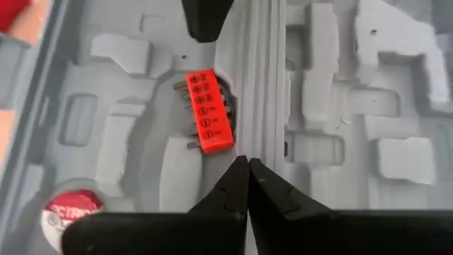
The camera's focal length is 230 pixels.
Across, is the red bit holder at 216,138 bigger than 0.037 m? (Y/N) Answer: N
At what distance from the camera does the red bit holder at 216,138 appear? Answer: The red bit holder at 216,138 sits about 122 mm away.
